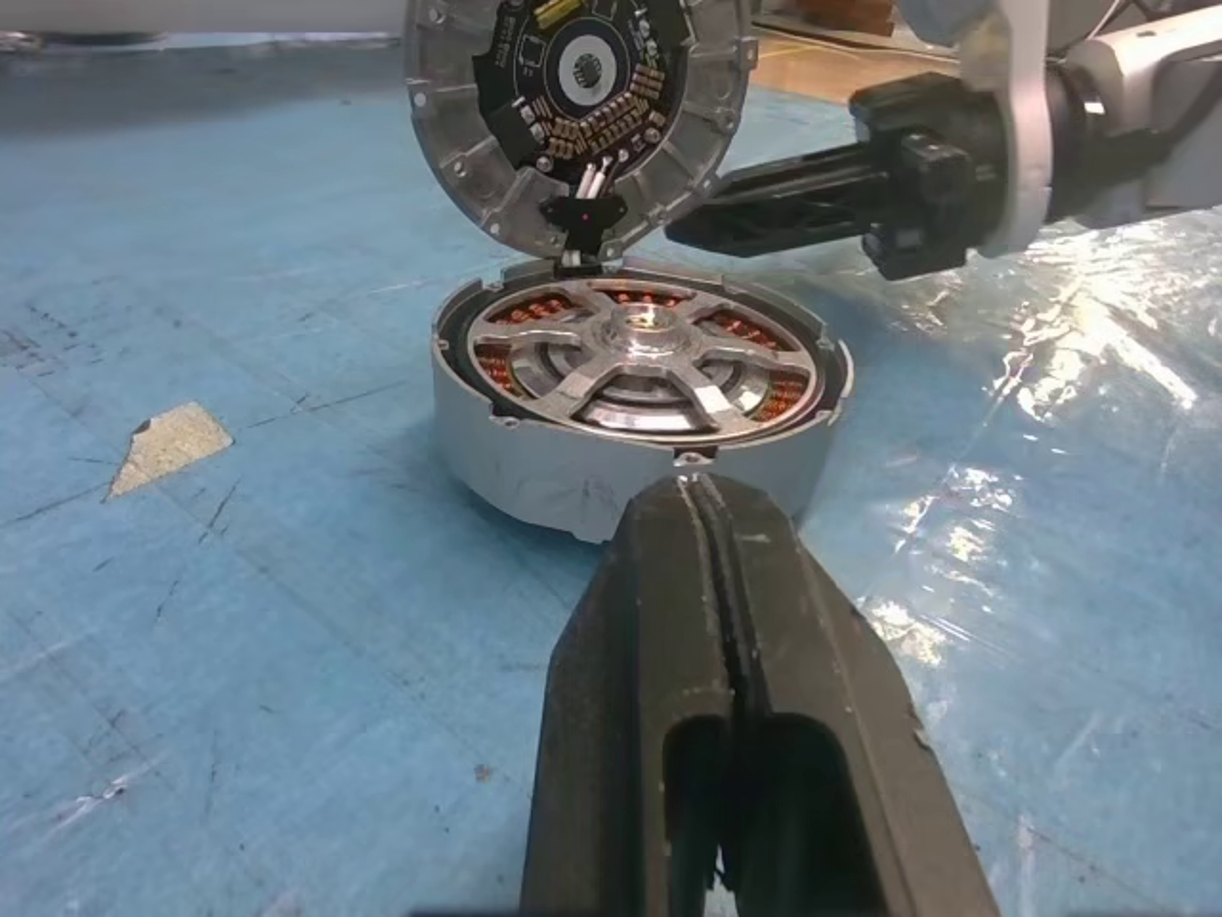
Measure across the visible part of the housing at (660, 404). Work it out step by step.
Actual size ≈ 8.5 cm
Opposite edges: (435, 408), (845, 402)
Size in pixels = √((845 - 435)² + (408 - 402)²) = 410 px
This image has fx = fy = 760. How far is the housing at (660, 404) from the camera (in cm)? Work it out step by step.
Distance = focal length · actual size / size in pixels = 760 · 8.5 / 410 = 15.8 cm
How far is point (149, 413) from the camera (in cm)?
18.4
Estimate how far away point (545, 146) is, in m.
0.18
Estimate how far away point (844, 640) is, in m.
0.07
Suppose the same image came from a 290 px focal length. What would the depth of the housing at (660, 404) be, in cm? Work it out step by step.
Distance = focal length · actual size / size in pixels = 290 · 8.5 / 410 = 6.0 cm
